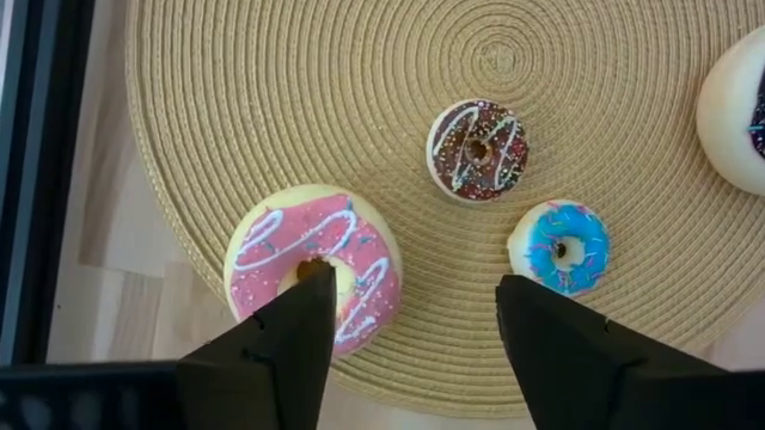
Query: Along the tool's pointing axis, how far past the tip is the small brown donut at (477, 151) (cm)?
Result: 8.5 cm
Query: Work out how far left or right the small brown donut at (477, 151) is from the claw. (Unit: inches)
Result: Right: 1.3 in
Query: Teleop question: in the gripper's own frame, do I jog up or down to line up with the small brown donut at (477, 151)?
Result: Up
